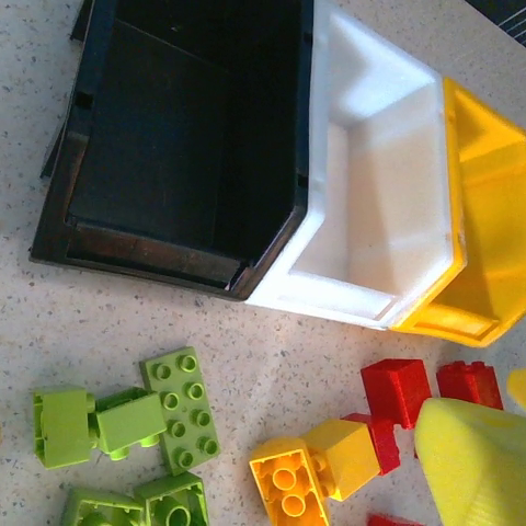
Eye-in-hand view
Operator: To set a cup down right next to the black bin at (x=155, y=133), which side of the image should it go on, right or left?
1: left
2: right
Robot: 1
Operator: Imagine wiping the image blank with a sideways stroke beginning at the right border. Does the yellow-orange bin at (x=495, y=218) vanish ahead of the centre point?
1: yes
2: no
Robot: 1
